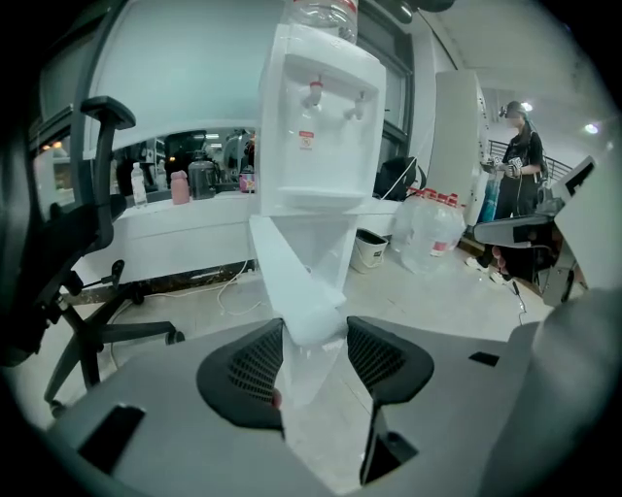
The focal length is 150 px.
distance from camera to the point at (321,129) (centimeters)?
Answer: around 27.8 cm
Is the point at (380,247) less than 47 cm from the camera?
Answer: no
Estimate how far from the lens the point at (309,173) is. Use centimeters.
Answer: around 31.6 cm
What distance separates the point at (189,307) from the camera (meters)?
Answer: around 0.485 m
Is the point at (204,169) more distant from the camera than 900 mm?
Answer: no
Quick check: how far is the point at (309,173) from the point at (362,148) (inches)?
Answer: around 6.5 in
